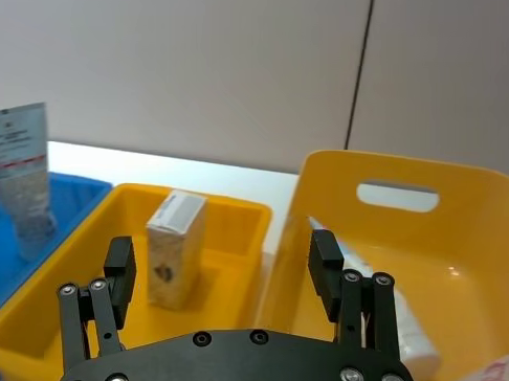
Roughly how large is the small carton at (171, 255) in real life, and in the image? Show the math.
Actual span ≈ 11.3 cm
Opposite edges: (165, 307), (180, 190)
Span in the image = sqrt((180 - 165)^2 + (307 - 190)^2) = 118 px
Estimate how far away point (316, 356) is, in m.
0.113
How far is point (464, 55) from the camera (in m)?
0.478
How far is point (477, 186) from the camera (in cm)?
38.4
